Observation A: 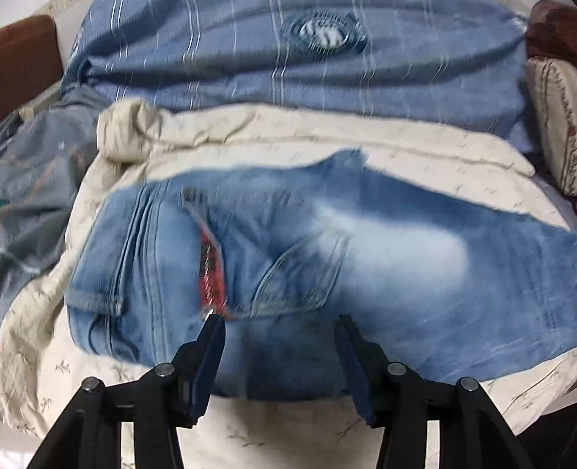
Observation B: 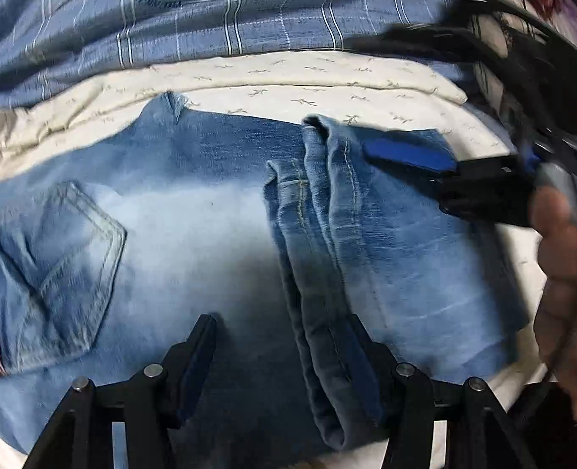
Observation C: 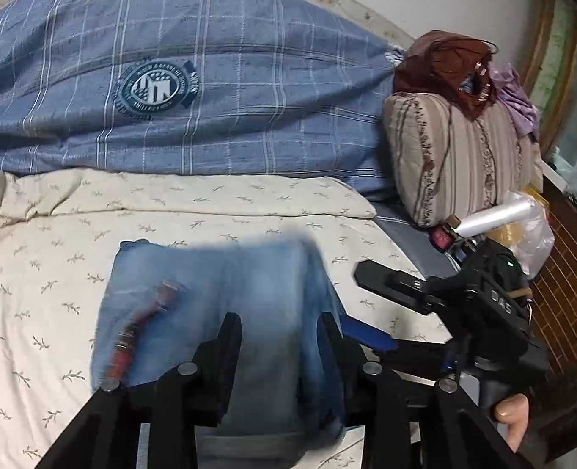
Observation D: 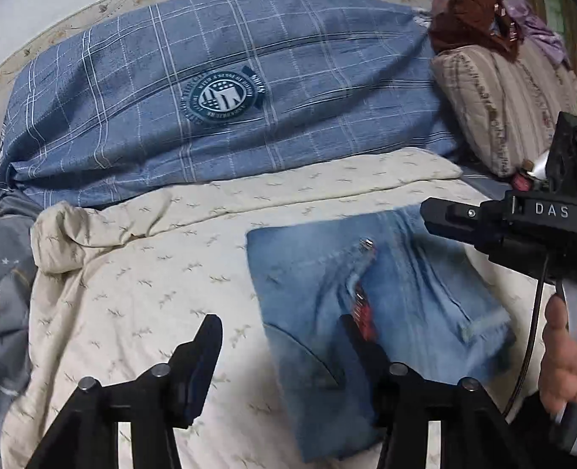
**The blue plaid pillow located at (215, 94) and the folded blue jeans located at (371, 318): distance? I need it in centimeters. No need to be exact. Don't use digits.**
Forty-five centimetres

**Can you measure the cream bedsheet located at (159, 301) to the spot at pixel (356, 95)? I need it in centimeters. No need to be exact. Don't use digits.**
Fifty-one centimetres

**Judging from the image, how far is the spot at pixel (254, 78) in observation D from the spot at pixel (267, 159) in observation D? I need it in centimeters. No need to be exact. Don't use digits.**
Seventeen centimetres

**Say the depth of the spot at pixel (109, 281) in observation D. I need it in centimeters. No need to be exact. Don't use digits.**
Thirty centimetres

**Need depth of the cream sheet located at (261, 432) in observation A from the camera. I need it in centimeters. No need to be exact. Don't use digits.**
Thirteen centimetres

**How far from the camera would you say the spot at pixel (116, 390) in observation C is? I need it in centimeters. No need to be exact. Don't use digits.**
Six centimetres

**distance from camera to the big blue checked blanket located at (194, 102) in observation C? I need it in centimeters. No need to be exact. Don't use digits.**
Forty centimetres

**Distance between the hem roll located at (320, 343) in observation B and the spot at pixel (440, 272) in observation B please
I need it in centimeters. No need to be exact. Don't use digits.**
Eight centimetres

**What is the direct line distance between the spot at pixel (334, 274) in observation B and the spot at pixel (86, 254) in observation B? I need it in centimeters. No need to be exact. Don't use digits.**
Thirteen centimetres

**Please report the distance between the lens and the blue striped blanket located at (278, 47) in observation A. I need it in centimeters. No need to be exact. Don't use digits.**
Thirty-six centimetres

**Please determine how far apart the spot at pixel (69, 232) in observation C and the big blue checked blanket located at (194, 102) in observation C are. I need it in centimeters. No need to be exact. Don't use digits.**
Thirty centimetres

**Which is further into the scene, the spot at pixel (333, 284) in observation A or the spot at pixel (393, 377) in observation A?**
The spot at pixel (333, 284) in observation A

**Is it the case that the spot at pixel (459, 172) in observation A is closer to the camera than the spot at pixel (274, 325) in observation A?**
No

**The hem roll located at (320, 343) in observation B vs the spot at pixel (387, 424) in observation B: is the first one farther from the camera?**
Yes

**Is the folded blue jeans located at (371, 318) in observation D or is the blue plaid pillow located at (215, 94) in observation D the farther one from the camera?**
The blue plaid pillow

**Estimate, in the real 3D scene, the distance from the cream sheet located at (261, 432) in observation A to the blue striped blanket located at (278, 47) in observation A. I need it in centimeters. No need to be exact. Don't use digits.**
Fifty centimetres

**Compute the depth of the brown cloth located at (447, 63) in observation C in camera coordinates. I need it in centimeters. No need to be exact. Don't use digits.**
Forty-four centimetres

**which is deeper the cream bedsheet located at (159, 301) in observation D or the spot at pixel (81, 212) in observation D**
The spot at pixel (81, 212) in observation D

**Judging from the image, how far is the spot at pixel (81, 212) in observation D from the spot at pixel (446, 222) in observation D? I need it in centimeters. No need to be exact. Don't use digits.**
Fifty-two centimetres

